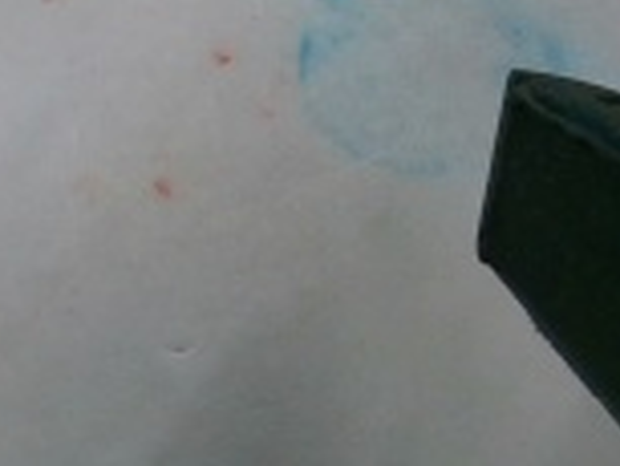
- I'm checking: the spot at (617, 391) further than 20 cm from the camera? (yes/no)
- no
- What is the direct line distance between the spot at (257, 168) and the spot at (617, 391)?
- 8.1 cm
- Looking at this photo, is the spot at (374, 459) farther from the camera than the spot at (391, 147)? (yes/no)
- no
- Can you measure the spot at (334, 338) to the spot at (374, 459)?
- 1.9 cm
